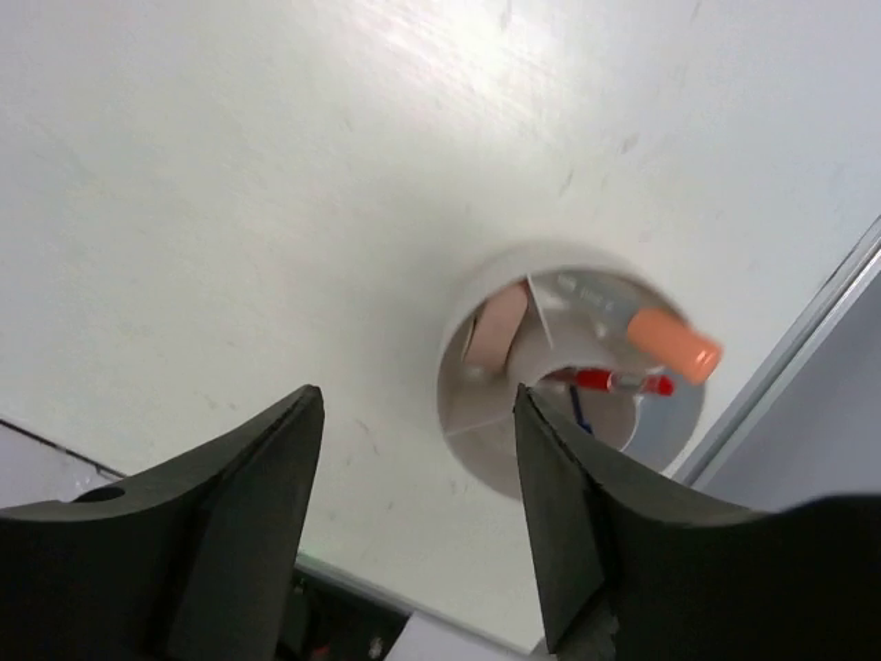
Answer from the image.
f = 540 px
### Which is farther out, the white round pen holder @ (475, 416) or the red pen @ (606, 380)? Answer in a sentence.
Of the white round pen holder @ (475, 416) and the red pen @ (606, 380), the one farther from the camera is the white round pen holder.

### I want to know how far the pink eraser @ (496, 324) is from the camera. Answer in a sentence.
The camera sees the pink eraser @ (496, 324) at a depth of 30.6 centimeters.

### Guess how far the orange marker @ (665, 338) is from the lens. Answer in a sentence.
Relative to the camera, the orange marker @ (665, 338) sits at a depth of 27.2 centimeters.

